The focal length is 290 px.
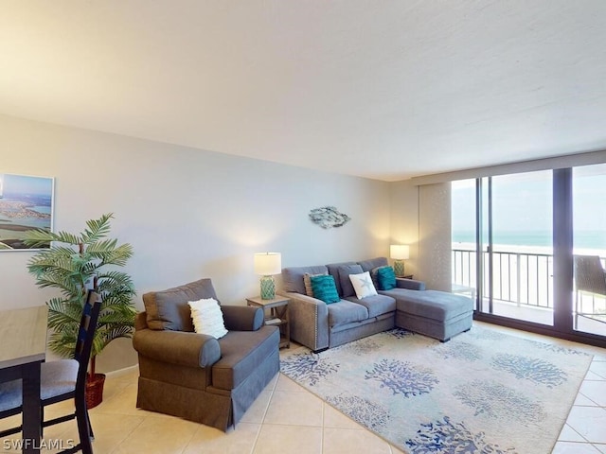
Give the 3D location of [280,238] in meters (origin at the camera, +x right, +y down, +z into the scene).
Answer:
(-0.32, 0.17, 4.06)

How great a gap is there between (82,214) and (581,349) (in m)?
5.64

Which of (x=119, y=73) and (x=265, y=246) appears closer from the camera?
(x=119, y=73)

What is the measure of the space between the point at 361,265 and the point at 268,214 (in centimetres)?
182

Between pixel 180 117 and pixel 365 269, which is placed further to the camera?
pixel 365 269

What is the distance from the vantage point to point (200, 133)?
2.85 meters

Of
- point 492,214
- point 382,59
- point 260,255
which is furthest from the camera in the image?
point 492,214

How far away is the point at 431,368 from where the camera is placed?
2938 millimetres

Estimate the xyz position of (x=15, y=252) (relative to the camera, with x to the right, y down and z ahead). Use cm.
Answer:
(-239, 21, 237)

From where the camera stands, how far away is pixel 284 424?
209cm

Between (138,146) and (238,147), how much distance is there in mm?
1012

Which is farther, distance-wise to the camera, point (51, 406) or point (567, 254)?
point (567, 254)

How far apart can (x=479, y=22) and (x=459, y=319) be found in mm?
3557

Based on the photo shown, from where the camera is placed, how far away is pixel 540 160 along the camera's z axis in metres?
3.79

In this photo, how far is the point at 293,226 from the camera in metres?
4.20

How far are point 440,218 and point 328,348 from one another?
2967mm

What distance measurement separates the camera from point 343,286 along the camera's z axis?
426 cm

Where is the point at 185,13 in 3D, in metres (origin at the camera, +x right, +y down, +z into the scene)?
(-0.53, -0.96, 1.28)

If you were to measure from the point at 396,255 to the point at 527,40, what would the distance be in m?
4.00

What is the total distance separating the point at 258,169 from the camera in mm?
3846

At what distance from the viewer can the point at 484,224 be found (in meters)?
4.54

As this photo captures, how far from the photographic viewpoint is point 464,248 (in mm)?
4961

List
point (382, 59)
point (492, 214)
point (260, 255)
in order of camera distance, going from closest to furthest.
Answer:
point (382, 59) < point (260, 255) < point (492, 214)
